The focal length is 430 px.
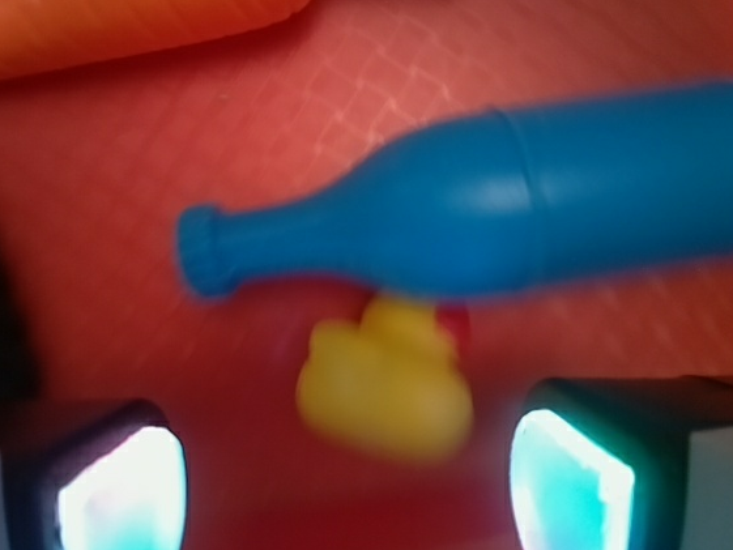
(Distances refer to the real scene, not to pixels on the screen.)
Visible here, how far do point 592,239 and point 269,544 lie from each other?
0.302ft

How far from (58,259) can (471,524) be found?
0.112m

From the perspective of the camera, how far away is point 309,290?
0.093 meters

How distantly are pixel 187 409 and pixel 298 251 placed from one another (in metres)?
0.052

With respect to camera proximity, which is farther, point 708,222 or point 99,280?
point 99,280

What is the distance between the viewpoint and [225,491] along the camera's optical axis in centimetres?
9.5

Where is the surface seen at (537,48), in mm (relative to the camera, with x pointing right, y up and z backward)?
(37, 48, -92)

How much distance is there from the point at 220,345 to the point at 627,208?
0.265 ft

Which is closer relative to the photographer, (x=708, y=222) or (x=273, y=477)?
(x=708, y=222)

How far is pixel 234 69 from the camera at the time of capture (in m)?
0.090

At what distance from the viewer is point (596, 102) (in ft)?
0.232

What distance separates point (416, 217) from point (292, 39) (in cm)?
5.4

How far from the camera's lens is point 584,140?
6.6cm

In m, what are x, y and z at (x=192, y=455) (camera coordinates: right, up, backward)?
(-0.040, -0.041, -0.095)

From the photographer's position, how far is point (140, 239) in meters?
0.092

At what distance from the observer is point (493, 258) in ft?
0.216

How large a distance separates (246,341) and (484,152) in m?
0.062

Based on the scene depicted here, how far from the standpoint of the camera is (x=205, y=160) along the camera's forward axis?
0.091 metres

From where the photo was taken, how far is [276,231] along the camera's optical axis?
0.068m

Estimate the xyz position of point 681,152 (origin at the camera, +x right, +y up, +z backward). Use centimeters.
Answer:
(4.7, 1.8, -6.5)

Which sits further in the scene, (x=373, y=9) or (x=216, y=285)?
(x=373, y=9)
